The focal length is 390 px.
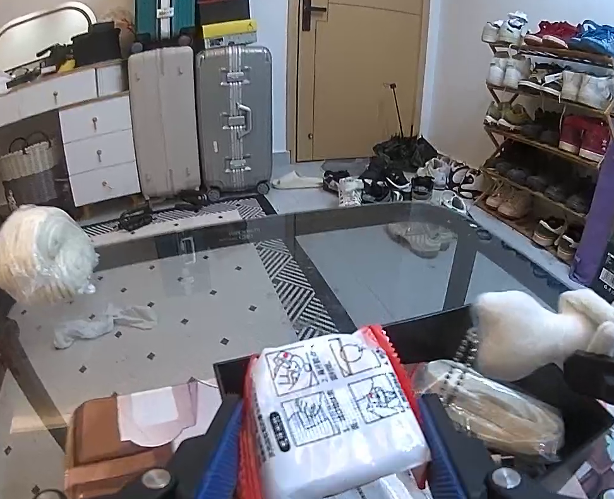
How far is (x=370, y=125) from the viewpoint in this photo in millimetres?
2475

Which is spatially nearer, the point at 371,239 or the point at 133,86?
the point at 371,239

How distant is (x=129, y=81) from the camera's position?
1.487 metres

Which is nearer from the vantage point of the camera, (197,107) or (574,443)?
(574,443)

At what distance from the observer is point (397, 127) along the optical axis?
2.533 metres

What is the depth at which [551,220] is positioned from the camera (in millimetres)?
1453

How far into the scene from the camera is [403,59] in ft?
7.593

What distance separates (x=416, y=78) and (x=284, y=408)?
2.716 metres

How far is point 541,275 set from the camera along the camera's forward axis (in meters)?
0.420

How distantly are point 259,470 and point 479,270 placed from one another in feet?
1.311

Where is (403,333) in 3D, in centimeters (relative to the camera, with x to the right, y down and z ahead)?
(5.6, 4.8, 21.6)

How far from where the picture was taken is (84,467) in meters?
0.192

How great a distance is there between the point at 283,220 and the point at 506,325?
16.96 inches

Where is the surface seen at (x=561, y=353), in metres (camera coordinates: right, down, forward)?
(0.104, 0.040, 0.130)

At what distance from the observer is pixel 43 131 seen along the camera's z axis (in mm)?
1524

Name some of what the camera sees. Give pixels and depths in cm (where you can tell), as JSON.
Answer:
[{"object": "large white wrapped roll", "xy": [42, 256], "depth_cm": 32.4}, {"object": "crumpled white cloth", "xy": [102, 322], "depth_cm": 33.5}, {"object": "black box", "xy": [585, 420], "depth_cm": 15.1}, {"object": "glass table", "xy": [235, 287]}]

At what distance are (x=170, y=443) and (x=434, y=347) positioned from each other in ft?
0.599

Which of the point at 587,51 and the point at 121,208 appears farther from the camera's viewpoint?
the point at 121,208
